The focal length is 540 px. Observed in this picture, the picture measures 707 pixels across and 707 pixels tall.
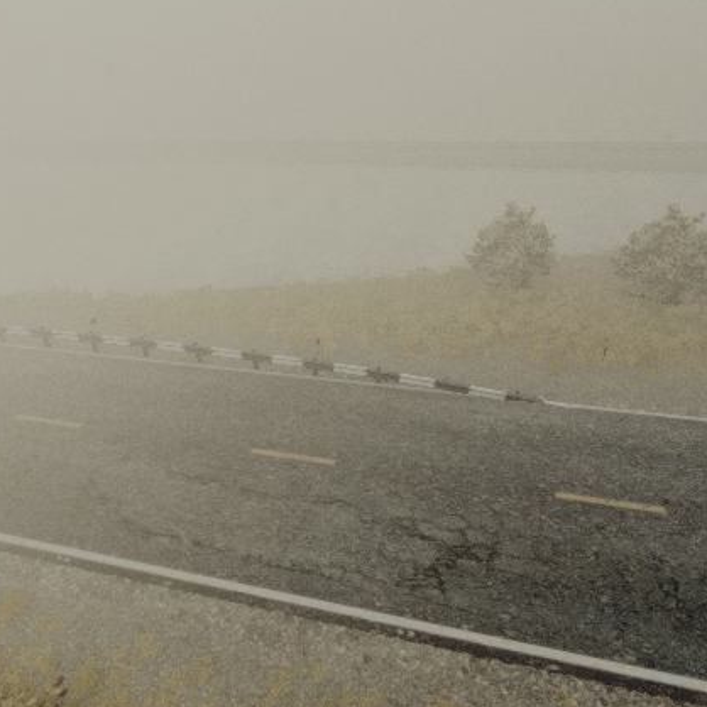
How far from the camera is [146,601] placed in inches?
421

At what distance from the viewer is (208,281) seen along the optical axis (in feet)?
81.8

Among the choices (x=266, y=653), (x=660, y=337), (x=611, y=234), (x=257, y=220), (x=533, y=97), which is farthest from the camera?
(x=533, y=97)

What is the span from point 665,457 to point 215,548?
1061 cm

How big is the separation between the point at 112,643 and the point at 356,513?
5241 millimetres

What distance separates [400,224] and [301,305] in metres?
11.3

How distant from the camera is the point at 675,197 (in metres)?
31.4

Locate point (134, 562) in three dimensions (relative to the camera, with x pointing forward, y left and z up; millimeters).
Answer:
(11319, 4571, -4368)

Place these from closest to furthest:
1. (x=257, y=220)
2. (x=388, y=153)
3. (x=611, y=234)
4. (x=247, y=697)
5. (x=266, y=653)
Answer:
1. (x=247, y=697)
2. (x=266, y=653)
3. (x=611, y=234)
4. (x=257, y=220)
5. (x=388, y=153)

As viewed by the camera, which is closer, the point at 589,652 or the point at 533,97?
the point at 589,652

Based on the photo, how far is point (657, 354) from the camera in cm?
1616

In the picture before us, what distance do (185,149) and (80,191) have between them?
997 centimetres

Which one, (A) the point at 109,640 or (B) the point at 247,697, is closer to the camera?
(B) the point at 247,697

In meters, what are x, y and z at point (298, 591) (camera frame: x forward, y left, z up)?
(10.50, 1.06, -4.63)

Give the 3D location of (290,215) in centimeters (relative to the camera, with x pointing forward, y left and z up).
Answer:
(3323, 385, 841)

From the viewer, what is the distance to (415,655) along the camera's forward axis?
9.44 metres

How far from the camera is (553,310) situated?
20.0 metres

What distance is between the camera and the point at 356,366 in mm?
16044

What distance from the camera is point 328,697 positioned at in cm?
888

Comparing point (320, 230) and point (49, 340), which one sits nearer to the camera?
point (49, 340)
